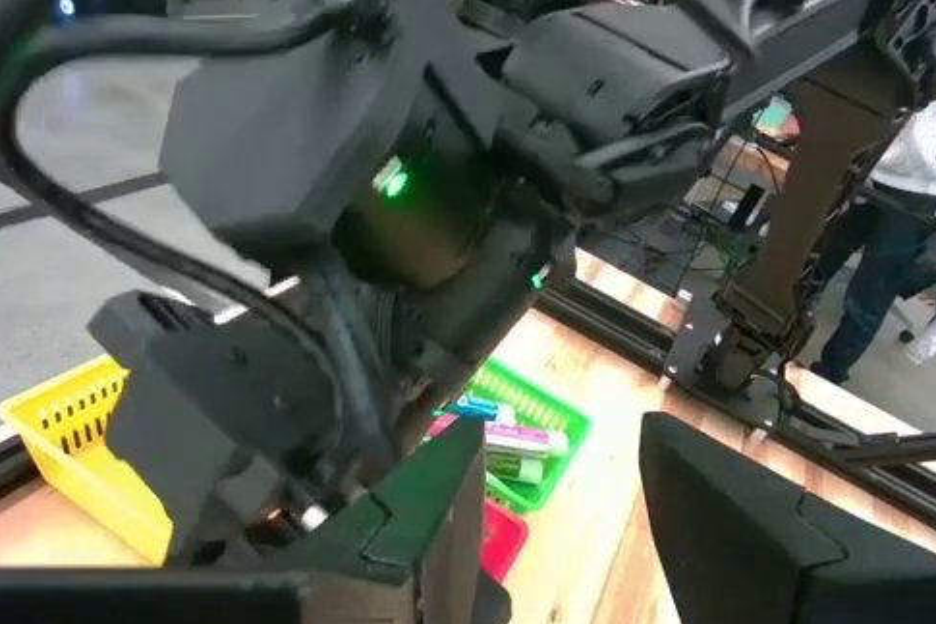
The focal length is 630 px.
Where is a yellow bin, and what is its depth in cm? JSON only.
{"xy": [55, 414], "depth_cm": 34.7}
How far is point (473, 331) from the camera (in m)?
0.208
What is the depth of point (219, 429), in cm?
14.8
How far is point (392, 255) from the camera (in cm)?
17.0
